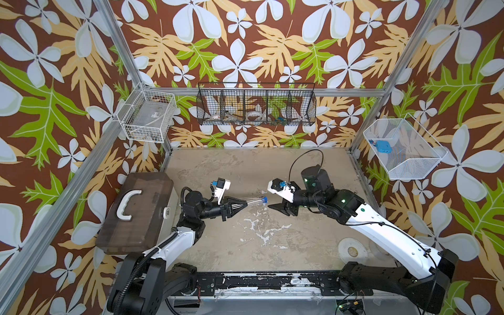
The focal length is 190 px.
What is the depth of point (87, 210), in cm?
64.5
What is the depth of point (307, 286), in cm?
76.5
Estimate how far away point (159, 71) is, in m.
0.886
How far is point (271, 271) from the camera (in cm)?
80.1
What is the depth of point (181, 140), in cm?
123.5
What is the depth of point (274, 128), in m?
1.152
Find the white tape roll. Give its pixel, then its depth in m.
(349, 249), 0.838 m
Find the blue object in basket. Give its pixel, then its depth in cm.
(382, 146), 87.1 cm
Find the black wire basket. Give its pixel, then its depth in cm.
(222, 104), 98.8 cm
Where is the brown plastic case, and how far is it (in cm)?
(133, 217), 72.2 cm
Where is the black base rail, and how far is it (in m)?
(215, 283), 0.758 m
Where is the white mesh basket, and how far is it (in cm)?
(407, 151), 82.3 cm
